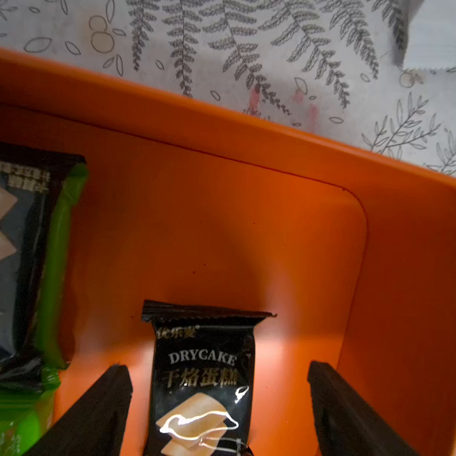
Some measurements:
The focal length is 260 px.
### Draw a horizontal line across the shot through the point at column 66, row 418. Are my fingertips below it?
no

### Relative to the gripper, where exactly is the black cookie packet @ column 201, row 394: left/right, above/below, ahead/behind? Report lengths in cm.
left: 0.6, down: 1.6, forward: 0.4

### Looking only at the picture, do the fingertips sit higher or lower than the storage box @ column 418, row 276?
lower

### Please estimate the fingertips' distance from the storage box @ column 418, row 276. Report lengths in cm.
8.1

